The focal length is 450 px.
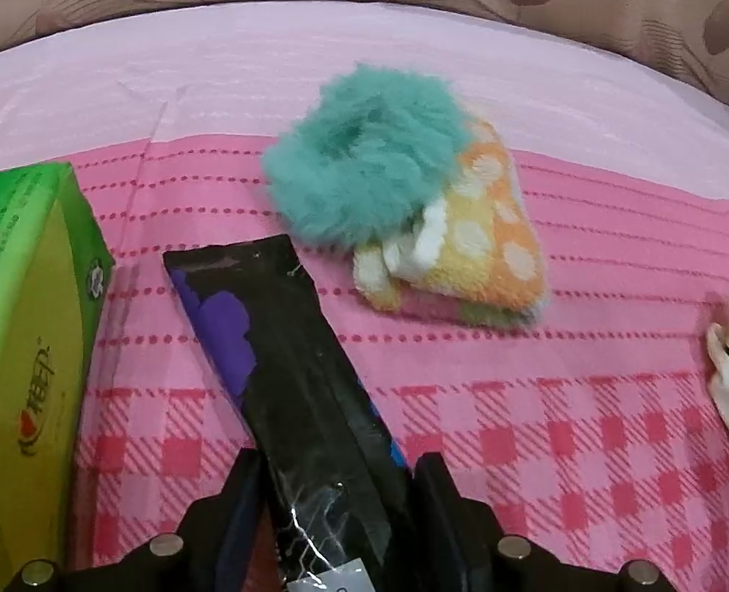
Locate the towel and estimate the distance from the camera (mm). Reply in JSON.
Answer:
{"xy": [478, 248], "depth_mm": 147}

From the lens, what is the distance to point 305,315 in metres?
0.137

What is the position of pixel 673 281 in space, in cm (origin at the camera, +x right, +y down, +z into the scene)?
(16.5, -1.2, 19.7)

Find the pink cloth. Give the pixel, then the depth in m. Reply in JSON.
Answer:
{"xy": [601, 422], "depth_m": 0.148}

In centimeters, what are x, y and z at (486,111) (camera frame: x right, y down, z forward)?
(7.5, -11.5, 25.1)

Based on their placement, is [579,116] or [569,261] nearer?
[569,261]

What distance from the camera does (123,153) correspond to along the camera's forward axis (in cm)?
19.6

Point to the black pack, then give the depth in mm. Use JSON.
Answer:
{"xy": [307, 429], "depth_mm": 113}

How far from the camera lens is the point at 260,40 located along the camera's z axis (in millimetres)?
273

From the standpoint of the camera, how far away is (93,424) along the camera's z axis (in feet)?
0.407

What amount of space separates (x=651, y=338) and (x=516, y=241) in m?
0.086

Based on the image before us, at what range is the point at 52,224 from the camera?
0.101m

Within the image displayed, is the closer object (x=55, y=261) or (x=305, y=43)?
(x=55, y=261)

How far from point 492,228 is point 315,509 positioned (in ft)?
0.365

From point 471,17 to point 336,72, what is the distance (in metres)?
0.184

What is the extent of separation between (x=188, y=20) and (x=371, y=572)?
0.380 meters

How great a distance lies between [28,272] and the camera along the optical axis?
90 mm

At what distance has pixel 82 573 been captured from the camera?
60 mm

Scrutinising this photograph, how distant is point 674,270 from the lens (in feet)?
0.665
